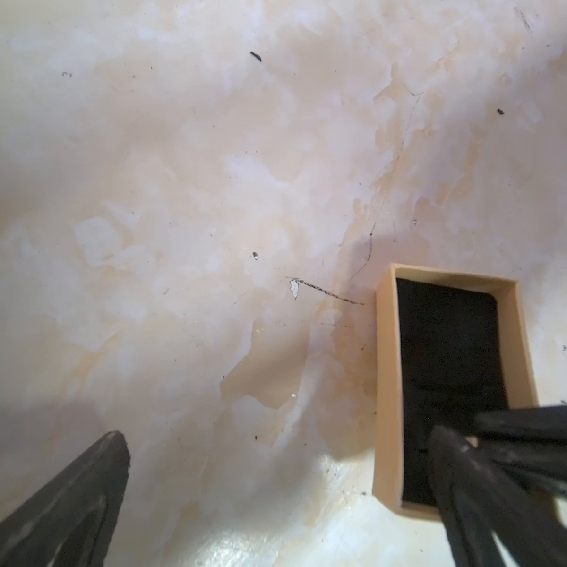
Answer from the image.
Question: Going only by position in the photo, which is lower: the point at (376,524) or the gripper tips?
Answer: The point at (376,524) is lower in the photo.

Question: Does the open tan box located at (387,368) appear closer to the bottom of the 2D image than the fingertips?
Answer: No.

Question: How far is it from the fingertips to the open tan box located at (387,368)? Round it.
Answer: The gap is 2 inches.

